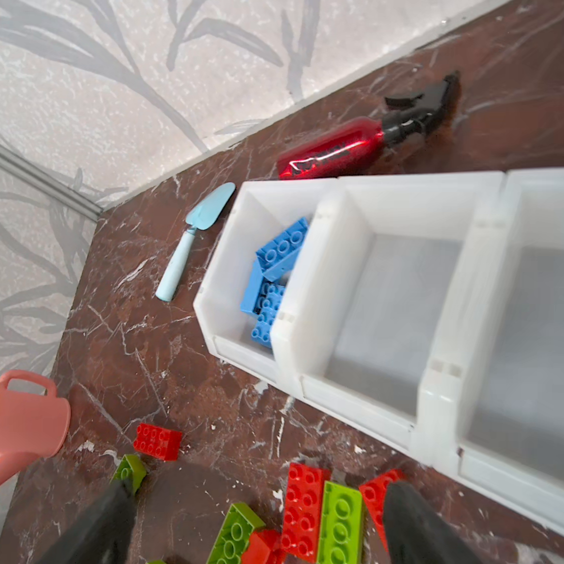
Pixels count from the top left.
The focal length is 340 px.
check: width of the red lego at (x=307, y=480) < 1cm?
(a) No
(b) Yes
(a)
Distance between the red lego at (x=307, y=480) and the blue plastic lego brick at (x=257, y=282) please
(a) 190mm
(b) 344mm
(a)
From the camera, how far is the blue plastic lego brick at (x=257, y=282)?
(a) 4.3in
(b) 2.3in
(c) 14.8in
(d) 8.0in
(c)
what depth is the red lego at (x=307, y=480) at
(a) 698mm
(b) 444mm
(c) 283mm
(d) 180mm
(c)
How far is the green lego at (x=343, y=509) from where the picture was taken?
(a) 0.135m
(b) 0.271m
(b)
